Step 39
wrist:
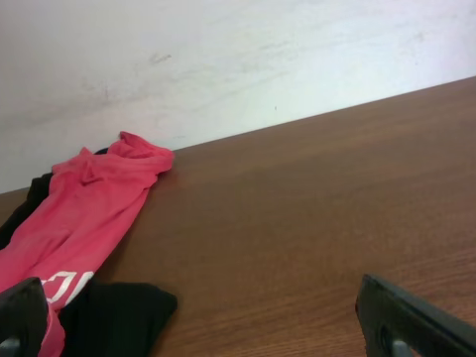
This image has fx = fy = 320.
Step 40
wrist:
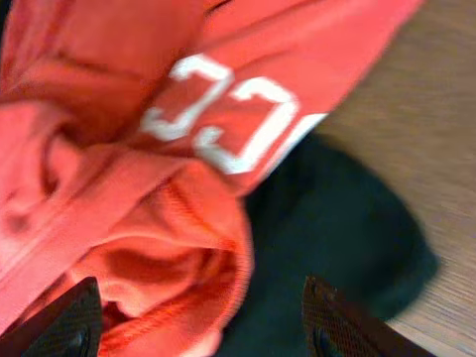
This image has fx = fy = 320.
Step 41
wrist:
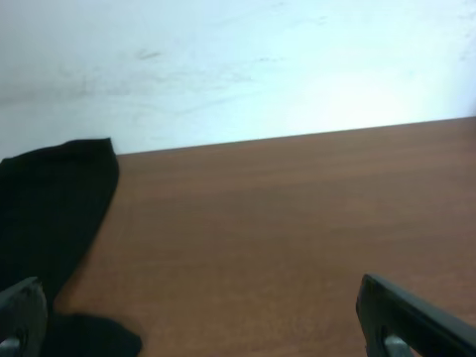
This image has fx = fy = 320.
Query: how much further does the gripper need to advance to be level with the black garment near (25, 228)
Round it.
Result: 11 inches
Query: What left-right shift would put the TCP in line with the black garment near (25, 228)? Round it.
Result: 9 inches left
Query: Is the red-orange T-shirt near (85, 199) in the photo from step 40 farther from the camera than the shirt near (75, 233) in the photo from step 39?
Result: No
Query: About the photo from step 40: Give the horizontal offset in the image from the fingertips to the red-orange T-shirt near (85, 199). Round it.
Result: 2 inches left
